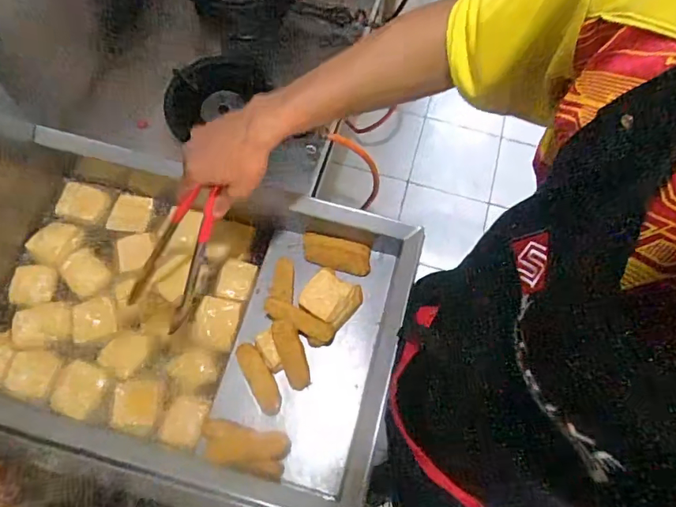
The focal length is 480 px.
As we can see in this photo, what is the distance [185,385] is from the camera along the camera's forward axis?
686mm

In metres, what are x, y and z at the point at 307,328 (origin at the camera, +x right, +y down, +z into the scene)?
(-0.043, 0.106, 0.668)

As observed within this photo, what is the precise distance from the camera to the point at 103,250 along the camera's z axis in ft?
2.561

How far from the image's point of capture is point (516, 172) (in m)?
1.683

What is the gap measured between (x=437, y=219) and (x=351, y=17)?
2.632 ft

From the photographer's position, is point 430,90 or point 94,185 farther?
point 94,185

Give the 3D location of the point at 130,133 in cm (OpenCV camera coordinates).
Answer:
(-47.2, -27.2, 108.3)

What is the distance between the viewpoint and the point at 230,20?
1171mm

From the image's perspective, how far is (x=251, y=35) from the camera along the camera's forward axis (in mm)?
1188

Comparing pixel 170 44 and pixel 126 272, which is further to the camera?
pixel 170 44

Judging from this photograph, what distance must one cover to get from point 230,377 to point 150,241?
0.258 meters

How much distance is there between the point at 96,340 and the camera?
712mm

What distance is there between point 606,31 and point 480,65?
0.142 m

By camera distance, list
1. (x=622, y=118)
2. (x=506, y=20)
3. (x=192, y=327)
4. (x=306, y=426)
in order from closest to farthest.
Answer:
(x=622, y=118) → (x=506, y=20) → (x=306, y=426) → (x=192, y=327)

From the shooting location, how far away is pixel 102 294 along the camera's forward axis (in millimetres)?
733

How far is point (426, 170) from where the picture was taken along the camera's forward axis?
1660mm

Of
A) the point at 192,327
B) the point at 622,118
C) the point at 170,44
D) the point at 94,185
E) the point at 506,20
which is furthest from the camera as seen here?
the point at 170,44

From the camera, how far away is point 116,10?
1081 mm

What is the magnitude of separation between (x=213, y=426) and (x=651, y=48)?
60.7 cm

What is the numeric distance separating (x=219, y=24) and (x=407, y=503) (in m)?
1.122

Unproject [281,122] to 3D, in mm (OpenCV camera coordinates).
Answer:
(-59, -137, 494)

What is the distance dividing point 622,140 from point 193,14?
1.126 m

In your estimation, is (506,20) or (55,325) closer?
(506,20)
